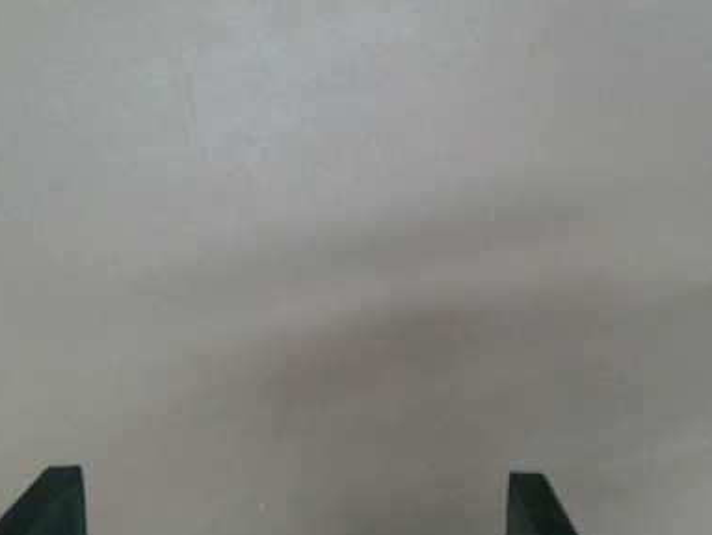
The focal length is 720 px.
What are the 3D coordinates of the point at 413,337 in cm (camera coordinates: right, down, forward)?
(4.2, 5.0, 53.2)

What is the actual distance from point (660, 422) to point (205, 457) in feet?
1.13

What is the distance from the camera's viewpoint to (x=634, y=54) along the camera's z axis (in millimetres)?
504

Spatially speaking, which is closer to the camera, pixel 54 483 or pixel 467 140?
pixel 54 483

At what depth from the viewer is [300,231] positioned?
0.51 metres

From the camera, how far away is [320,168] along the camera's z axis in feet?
1.66

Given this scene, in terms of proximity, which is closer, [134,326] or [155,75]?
[155,75]

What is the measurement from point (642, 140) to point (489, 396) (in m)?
0.22

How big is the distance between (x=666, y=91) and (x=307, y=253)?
0.28 metres

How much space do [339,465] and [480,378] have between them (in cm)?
12.4

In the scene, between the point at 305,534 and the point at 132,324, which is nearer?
the point at 132,324

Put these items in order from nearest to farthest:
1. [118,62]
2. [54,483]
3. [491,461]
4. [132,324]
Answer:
[54,483]
[118,62]
[132,324]
[491,461]

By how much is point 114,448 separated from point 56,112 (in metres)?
0.25

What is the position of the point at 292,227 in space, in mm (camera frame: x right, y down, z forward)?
(-45, -29, 512)

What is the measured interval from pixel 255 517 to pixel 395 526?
10.6cm

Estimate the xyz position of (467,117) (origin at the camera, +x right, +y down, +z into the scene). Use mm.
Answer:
(79, -106, 505)

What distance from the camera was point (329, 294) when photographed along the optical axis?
1.713ft

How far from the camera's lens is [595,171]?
51.8 cm

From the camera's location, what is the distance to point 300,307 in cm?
52.3

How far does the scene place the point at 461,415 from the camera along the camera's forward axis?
546 millimetres

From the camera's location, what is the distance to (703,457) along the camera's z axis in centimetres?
56.5

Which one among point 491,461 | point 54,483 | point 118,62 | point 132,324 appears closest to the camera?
point 54,483

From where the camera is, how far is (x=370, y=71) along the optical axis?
495 mm
